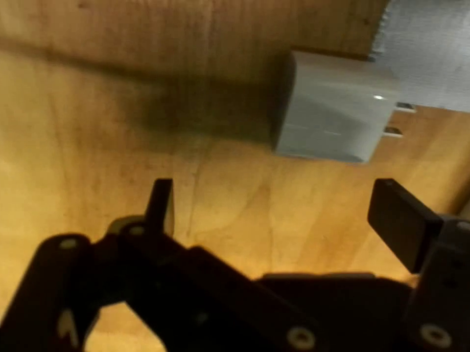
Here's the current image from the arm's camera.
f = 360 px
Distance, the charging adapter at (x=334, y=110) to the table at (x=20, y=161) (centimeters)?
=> around 16.9 cm
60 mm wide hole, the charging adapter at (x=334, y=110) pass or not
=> yes
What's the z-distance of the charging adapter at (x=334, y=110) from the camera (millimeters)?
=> around 149 mm
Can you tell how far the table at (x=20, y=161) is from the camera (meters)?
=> around 0.203 m
